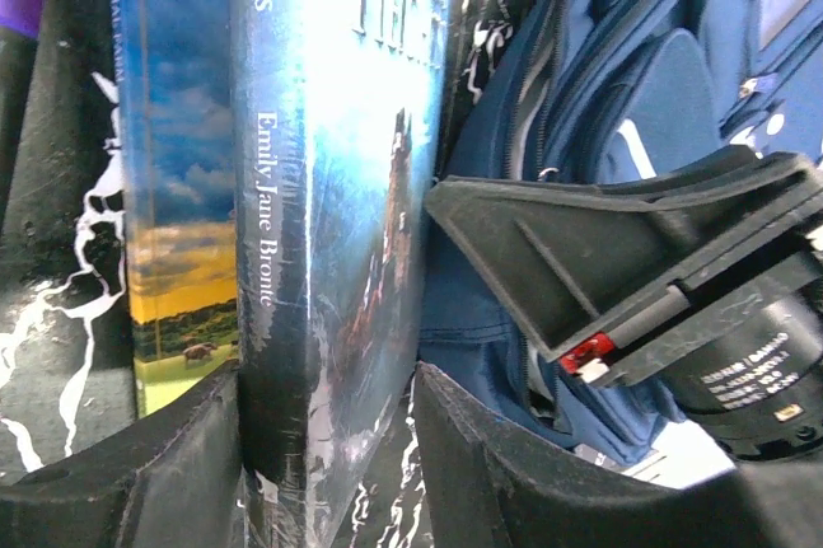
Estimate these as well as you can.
the book seen at x=338, y=62 less than 0.047 m from the end effector fingertips
A: Yes
B: No
Answer: B
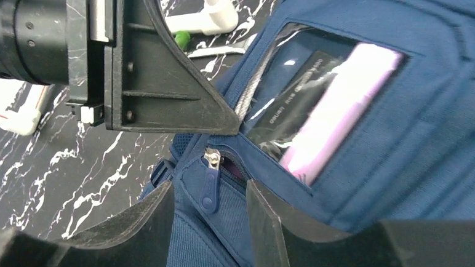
the navy bag seen at x=397, y=175 less than 0.07 m from the end effector fingertips
A: No
B: Yes
Answer: A
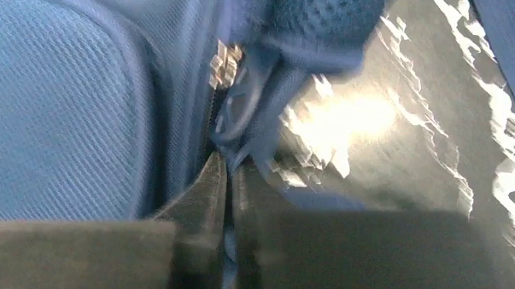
the bag seen at x=50, y=80 less than 0.03 m from the end effector fingertips
A: No
B: Yes
Answer: A
